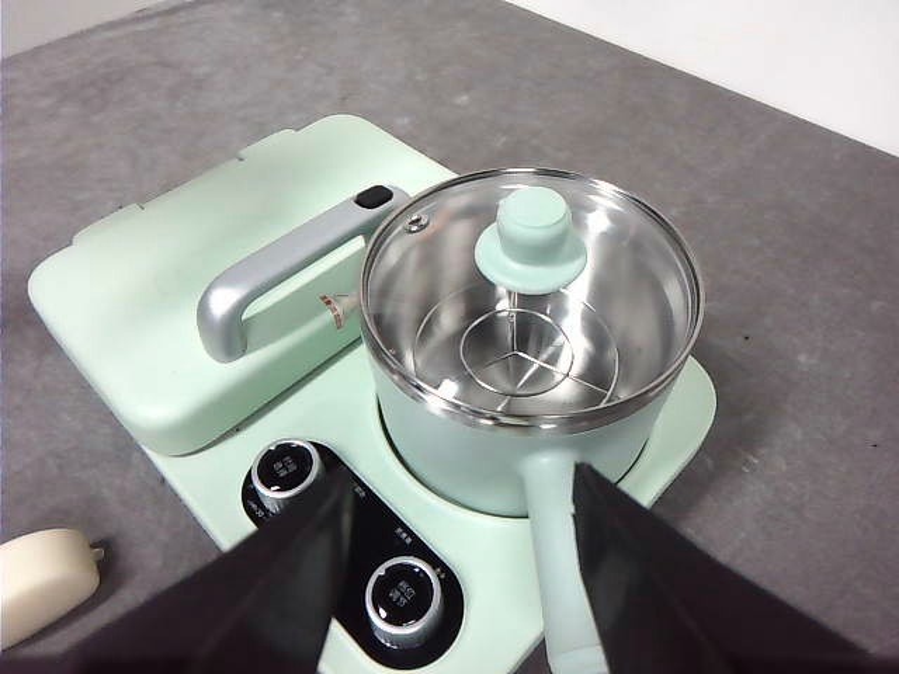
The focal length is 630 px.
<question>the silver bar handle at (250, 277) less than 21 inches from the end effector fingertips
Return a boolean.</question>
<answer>true</answer>
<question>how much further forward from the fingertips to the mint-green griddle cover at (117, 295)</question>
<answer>24.0 centimetres forward.</answer>
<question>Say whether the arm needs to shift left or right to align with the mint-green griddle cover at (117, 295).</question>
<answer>Left, that's it.</answer>
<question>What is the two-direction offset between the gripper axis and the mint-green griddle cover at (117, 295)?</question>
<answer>It's 19.4 centimetres left and 3.7 centimetres down.</answer>
